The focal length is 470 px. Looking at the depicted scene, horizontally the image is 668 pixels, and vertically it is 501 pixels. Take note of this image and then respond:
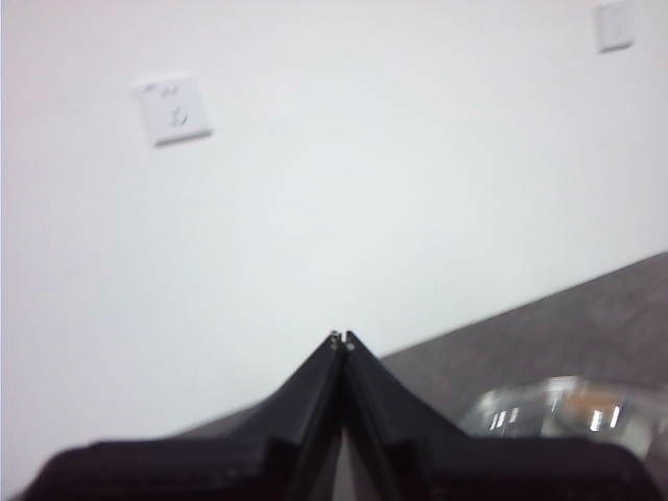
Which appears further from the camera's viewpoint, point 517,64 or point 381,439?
point 517,64

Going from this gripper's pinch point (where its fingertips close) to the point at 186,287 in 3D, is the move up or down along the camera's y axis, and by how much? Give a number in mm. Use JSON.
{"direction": "down", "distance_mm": 32}

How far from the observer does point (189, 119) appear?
72.3 centimetres

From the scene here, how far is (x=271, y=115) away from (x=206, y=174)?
141 mm

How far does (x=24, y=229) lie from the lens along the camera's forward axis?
0.680 m

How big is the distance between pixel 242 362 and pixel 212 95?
1.453 feet

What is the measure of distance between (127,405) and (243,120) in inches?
19.38

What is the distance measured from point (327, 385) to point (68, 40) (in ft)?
2.448

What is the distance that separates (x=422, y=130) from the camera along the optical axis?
0.848m

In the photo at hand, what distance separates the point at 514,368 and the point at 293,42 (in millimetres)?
623

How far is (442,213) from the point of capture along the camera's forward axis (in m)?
0.895

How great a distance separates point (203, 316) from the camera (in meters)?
0.783

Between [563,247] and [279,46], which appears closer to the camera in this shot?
[279,46]

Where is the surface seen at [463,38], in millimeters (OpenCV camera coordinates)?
(215, -376, 838)

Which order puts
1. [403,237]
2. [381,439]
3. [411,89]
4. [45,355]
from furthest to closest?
[403,237]
[411,89]
[45,355]
[381,439]

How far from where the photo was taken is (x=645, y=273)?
987 mm

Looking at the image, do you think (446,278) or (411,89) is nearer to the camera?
(411,89)

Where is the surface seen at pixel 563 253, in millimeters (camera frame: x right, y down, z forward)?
(473, 4, 1017)

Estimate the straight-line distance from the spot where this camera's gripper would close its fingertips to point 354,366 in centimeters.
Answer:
2.3

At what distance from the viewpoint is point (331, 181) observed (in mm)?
812

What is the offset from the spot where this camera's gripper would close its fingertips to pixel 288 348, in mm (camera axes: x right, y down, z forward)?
(-95, 147, 715)

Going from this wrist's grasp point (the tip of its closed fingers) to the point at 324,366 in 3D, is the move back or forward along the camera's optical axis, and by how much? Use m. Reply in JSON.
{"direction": "back", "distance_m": 0.026}

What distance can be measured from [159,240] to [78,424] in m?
0.313

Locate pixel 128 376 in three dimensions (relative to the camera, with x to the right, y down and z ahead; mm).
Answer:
(-338, 199, 758)

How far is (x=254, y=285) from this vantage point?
0.802 meters

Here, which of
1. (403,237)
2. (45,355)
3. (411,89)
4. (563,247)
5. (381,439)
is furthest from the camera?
(563,247)

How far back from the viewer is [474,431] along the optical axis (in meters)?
0.434
